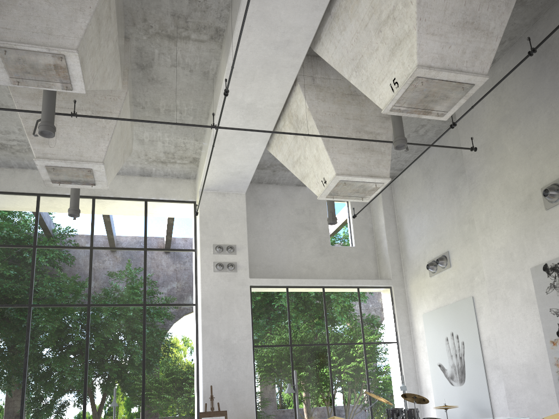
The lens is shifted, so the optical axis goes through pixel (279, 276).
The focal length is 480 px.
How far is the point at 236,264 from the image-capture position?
13.9 meters

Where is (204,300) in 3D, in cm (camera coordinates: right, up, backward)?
(-210, -68, -1339)

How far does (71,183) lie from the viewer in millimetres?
9037

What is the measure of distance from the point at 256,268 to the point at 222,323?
237 centimetres

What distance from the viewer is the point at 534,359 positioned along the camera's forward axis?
31.1 ft

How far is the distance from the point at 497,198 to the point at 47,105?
895cm

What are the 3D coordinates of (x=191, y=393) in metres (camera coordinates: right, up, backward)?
(-4.69, -6.22, -25.51)

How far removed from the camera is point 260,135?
37.9 ft

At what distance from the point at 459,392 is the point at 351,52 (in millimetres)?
8782

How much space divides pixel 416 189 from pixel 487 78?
7.68m

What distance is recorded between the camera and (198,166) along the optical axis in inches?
565

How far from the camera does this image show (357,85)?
8135 mm

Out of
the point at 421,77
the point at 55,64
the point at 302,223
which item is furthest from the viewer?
the point at 302,223

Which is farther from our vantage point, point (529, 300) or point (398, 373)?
point (398, 373)

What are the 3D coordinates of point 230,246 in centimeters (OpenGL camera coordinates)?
(-143, 85, -1387)

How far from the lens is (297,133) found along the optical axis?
9154 millimetres

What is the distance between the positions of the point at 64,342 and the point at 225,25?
19.5 meters

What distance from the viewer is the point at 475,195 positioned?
11.2 metres

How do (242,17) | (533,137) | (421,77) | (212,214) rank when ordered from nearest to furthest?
(421,77) → (242,17) → (533,137) → (212,214)

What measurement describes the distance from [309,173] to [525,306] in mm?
5236

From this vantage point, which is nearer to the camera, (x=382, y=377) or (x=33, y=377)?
(x=33, y=377)

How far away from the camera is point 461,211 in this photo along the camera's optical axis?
41.0ft

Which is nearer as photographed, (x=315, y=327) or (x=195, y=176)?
(x=195, y=176)
